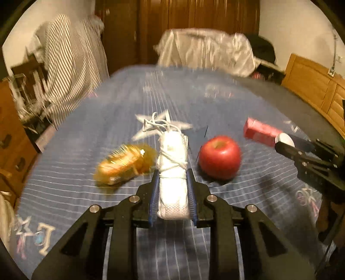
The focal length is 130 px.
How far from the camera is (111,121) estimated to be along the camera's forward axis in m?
0.317

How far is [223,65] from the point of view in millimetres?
1167

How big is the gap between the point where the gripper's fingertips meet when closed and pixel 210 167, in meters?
0.092

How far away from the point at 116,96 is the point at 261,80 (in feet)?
4.516

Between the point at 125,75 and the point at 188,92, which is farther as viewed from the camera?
the point at 125,75

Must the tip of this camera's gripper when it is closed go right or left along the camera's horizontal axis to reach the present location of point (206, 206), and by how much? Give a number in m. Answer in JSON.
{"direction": "right", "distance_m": 0.020}

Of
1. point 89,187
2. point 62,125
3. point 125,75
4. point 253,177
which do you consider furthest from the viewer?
point 125,75

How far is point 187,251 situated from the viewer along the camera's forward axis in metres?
0.121

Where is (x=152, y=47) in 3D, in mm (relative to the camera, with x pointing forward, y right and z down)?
(1403, -282, -1287)

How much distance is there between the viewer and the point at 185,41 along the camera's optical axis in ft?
3.369

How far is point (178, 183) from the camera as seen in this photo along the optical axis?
106 millimetres

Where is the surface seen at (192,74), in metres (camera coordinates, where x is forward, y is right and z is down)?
(0.786, 0.118, -0.460)

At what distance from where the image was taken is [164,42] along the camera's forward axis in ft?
3.442

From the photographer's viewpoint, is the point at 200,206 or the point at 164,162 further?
the point at 164,162

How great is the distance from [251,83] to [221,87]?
1.598 feet

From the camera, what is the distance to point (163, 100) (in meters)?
0.435

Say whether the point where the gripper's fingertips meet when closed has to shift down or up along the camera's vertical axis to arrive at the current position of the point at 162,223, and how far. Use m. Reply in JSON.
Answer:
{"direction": "down", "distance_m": 0.069}

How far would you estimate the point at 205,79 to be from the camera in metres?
0.725

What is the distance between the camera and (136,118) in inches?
13.09

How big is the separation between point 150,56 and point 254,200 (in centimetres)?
188.3

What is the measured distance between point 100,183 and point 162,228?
0.123 m

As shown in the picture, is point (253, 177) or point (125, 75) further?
point (125, 75)

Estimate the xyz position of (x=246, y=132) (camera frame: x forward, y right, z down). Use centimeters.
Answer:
(31.4, 19.3, -2.9)

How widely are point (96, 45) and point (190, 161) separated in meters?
1.971

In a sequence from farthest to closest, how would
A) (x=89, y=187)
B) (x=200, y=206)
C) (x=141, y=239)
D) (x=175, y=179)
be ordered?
(x=89, y=187), (x=141, y=239), (x=175, y=179), (x=200, y=206)

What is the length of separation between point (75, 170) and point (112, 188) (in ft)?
0.299

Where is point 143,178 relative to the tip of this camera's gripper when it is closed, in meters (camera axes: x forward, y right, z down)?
(0.070, -0.048, 0.021)
